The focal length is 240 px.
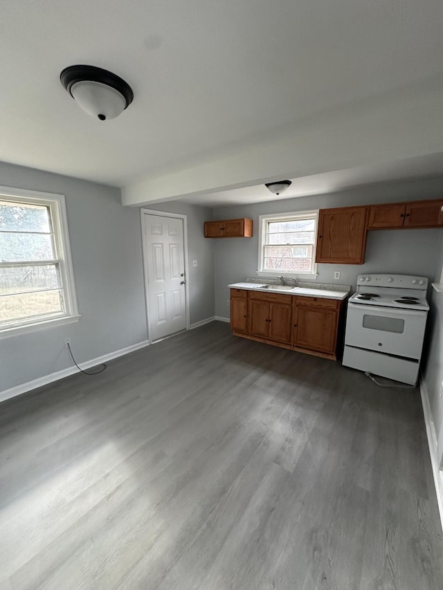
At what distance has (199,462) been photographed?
176 cm

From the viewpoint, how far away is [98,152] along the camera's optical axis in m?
2.10

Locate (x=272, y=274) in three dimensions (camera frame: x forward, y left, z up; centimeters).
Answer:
(432, -93, 38)

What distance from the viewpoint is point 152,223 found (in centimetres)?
379

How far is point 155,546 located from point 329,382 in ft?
7.33

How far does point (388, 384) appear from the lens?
106 inches

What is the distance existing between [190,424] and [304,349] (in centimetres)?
213

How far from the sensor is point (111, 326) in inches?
134

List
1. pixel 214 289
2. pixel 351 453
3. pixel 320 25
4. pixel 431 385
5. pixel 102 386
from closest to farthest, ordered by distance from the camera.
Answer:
pixel 320 25
pixel 351 453
pixel 431 385
pixel 102 386
pixel 214 289

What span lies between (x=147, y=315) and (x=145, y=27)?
3.38 meters

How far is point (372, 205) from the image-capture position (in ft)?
9.89

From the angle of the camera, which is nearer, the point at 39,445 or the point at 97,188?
the point at 39,445

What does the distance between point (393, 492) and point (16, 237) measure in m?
3.90

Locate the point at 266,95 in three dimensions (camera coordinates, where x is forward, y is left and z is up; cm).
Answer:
(136, -26, 114)

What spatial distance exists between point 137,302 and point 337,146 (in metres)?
3.18

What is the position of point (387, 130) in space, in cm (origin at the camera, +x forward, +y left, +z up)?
(154, -108, 107)

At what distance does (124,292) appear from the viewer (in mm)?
3521

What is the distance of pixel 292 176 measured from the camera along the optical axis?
6.60ft

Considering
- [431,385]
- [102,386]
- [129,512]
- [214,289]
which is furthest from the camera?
[214,289]

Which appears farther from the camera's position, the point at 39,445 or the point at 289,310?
the point at 289,310

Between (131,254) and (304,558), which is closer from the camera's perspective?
(304,558)

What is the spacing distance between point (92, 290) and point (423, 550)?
363 cm

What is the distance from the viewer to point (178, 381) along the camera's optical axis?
283 cm
